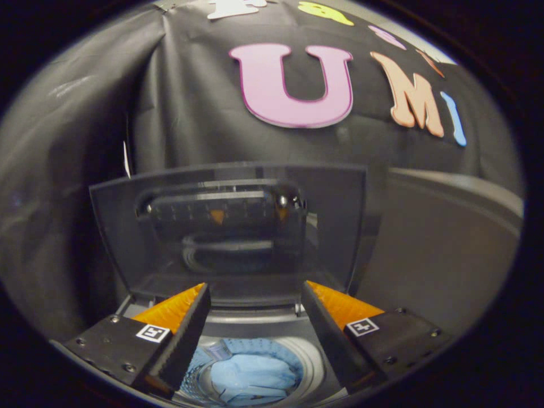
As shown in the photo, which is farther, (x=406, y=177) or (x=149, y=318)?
(x=406, y=177)

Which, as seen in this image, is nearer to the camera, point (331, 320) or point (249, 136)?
point (331, 320)

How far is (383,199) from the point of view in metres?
0.43

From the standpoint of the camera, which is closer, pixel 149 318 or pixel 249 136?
pixel 149 318

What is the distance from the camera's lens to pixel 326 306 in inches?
4.09

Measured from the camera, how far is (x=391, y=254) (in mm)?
429

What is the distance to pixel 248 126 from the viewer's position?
1.212 feet

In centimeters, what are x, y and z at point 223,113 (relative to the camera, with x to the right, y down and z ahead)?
(-10.3, -23.4, 35.7)

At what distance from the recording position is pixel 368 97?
33.5 centimetres

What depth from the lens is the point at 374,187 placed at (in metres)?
0.42

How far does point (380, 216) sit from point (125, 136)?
0.70m

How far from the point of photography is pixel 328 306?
0.342 ft

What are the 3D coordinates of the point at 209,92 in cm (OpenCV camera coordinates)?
(-13.7, -30.3, 34.1)

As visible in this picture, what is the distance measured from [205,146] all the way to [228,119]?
0.09 metres

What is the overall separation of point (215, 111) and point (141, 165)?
0.749 ft

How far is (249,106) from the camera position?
34.7 cm

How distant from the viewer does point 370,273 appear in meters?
0.41

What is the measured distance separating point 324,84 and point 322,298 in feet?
1.50

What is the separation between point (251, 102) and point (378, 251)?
1.709 ft

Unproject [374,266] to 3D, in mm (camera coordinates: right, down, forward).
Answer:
(281, 187, 418)

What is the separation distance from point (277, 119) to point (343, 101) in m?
0.17
